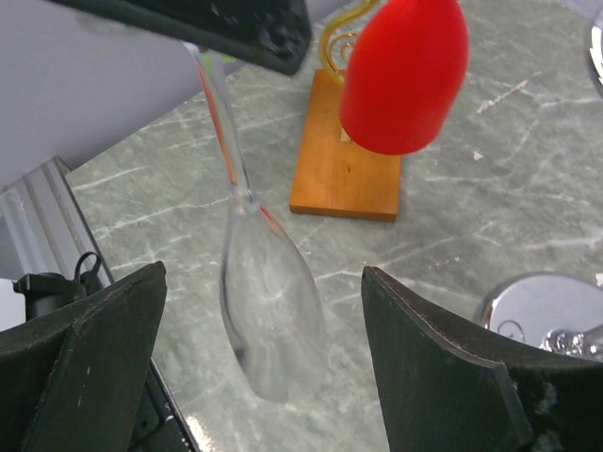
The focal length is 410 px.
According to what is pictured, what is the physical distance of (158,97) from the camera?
0.581 meters

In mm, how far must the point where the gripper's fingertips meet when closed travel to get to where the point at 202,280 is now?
328

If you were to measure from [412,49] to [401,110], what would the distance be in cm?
4.0

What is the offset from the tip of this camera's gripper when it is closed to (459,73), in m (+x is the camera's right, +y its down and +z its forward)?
(0.115, -0.114, 0.115)

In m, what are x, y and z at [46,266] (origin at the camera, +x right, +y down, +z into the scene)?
(-0.315, 0.049, 0.483)

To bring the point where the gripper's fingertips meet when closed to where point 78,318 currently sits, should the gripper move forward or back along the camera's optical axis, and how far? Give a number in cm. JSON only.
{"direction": "back", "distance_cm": 5.9}

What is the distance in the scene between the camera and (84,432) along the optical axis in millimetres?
86

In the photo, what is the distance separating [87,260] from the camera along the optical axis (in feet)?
1.574

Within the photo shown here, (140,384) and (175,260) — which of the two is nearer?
(140,384)

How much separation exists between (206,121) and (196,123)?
1.5 centimetres

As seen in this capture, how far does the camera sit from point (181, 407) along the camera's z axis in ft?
1.317

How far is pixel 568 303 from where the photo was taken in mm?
392

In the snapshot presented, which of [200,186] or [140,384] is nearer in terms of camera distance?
[140,384]

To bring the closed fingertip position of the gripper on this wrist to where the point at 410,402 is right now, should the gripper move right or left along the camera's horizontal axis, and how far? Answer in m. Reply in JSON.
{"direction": "right", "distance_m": 0.040}

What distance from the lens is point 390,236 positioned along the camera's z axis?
460mm

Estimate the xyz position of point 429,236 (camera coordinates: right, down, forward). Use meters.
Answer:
(0.138, 0.012, 0.455)

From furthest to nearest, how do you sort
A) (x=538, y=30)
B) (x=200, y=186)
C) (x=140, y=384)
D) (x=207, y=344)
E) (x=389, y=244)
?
(x=538, y=30), (x=200, y=186), (x=389, y=244), (x=207, y=344), (x=140, y=384)

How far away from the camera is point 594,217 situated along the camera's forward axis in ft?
1.466

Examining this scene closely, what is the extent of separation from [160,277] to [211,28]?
0.087 metres

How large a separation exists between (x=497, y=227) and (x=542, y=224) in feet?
0.148

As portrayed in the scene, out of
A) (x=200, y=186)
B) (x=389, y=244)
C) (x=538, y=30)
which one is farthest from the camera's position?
(x=538, y=30)

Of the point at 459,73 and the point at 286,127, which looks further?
the point at 286,127

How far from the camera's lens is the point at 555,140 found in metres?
0.493

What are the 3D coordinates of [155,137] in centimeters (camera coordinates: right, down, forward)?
(-20.5, -12.5, 56.0)

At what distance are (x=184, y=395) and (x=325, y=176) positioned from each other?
0.281 metres

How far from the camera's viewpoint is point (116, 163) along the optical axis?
1.795 feet

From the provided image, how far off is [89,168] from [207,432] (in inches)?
15.02
